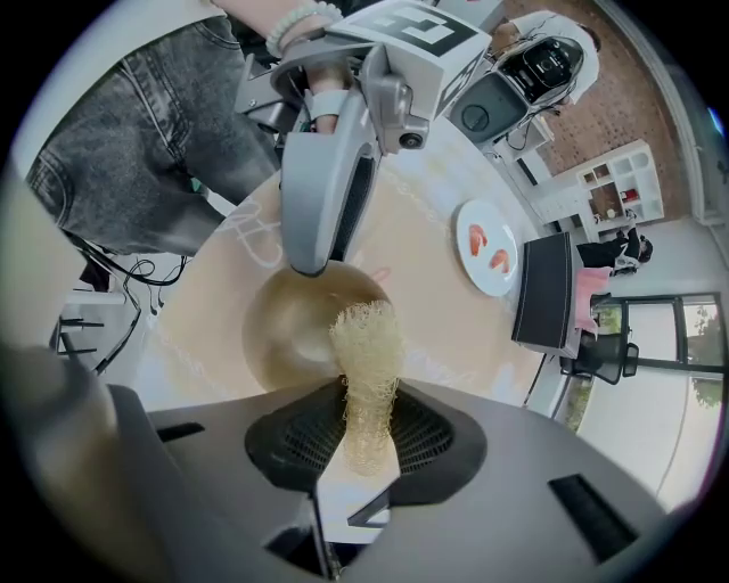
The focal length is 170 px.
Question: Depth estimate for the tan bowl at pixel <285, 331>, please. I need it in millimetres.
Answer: 160 millimetres

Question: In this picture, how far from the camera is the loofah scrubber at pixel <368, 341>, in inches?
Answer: 3.7 inches

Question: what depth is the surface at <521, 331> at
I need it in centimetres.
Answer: 23.8 centimetres

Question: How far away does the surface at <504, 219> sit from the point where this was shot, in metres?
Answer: 0.257 metres

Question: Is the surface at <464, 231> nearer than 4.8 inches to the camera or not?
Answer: No

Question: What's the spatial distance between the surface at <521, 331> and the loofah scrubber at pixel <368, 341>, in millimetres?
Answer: 309 millimetres

